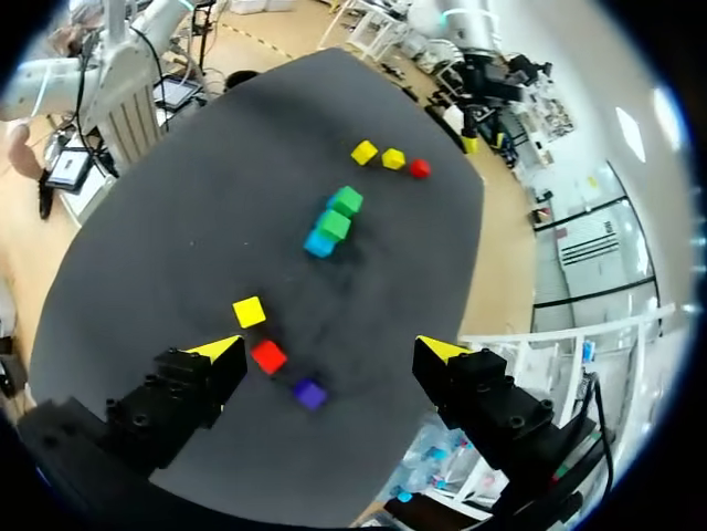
- camera range to the purple cube near (309, 393): 26 cm
- camera-to-surface at (525, 193) distance: 338 cm
- the surface at (248, 187) z distance from camera: 31 cm
- the surface at (222, 105) distance from viewpoint: 32 cm
- the surface at (182, 334) depth from viewpoint: 23 cm
- viewer distance to the surface at (479, 160): 254 cm
- the surface at (314, 292) distance from viewpoint: 33 cm
- the surface at (278, 364) z-depth: 25 cm
